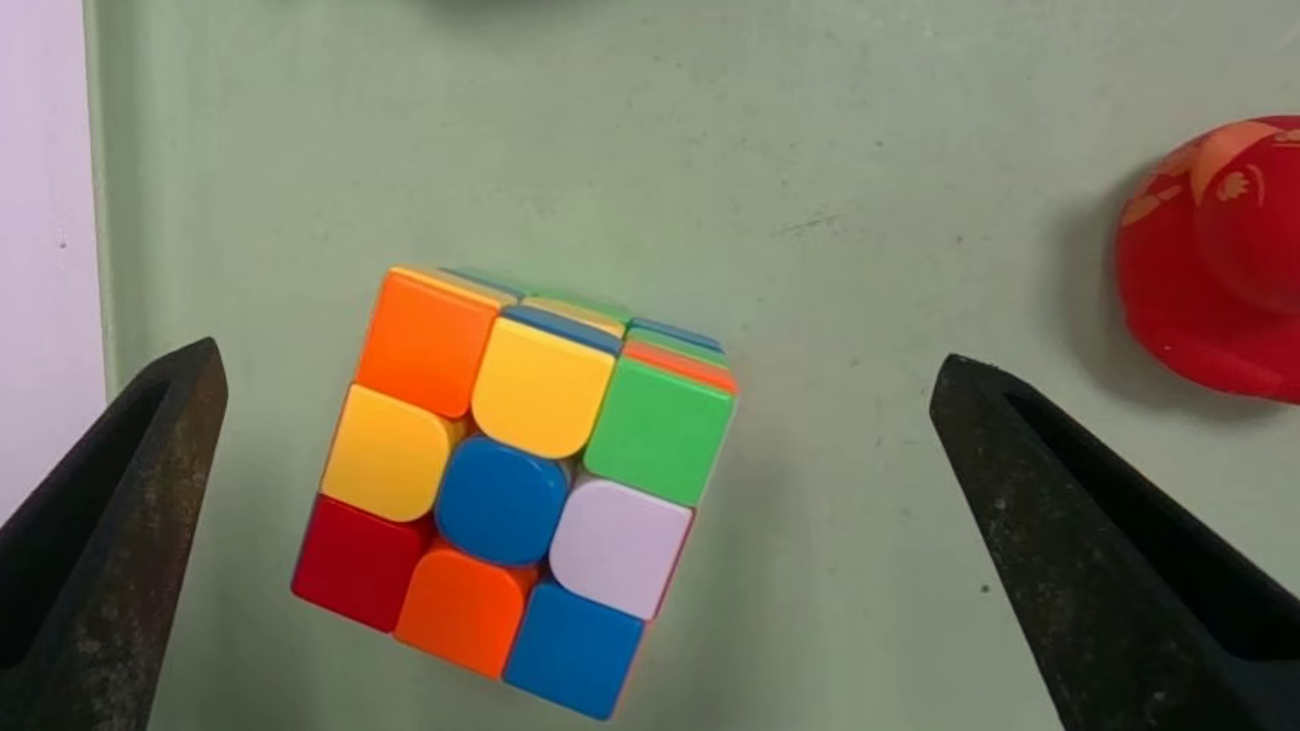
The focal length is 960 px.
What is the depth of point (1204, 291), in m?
0.15
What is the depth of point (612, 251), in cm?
19.0
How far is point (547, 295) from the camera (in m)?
0.19
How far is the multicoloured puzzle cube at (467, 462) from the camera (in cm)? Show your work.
Actual span ≈ 5.5 cm
Opposite edges: (340, 418), (684, 539)
Span in the image = √((684 − 340)² + (539 − 418)²) = 365 px
Distance from the camera = focal length × actual span ÷ span in the image = 960 × 5.5 ÷ 365 = 14.5 cm
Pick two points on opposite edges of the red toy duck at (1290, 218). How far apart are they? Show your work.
Actual span ≈ 4.6 cm
Opposite edges: (1290, 116), (1290, 404)
Span in the image = 404 − 116 = 288 px
